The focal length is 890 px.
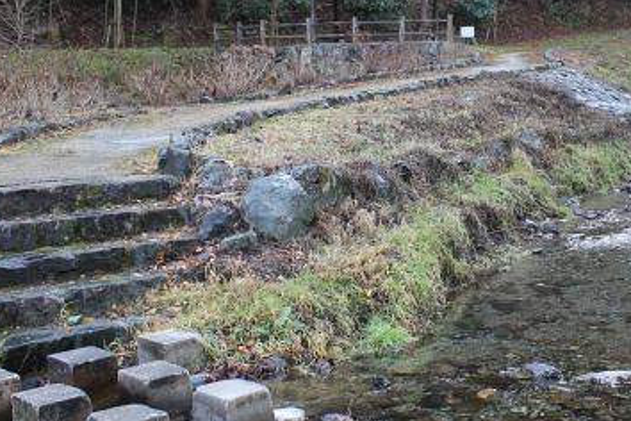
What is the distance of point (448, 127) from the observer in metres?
11.6

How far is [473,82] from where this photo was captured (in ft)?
51.5

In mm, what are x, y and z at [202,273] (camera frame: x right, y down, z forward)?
(-802, 451, 6683)

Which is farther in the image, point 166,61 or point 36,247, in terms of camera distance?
point 166,61

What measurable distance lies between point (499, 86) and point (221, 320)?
414 inches

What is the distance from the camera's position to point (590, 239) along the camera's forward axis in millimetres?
9117

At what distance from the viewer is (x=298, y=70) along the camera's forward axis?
1695 cm

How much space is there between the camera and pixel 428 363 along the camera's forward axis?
592cm

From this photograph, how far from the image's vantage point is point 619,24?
111 ft

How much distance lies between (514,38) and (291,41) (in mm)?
10187

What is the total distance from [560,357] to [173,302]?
2.63 meters

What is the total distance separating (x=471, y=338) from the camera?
6.39 meters

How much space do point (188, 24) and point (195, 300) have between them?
2034 cm

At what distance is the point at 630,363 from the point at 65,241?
4053 mm

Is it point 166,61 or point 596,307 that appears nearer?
point 596,307

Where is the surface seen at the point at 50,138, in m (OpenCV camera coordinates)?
(-2.84, -0.80, 10.15)

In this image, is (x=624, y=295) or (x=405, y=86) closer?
(x=624, y=295)

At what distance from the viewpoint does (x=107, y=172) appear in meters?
7.95

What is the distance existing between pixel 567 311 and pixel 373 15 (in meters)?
20.9

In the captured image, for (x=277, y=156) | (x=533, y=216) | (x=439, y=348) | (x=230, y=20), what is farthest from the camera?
(x=230, y=20)

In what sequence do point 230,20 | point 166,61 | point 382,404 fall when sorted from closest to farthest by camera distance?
point 382,404 → point 166,61 → point 230,20

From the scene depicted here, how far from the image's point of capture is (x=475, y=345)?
621 cm

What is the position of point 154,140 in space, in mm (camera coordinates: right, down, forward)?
(-1694, -763, 9805)
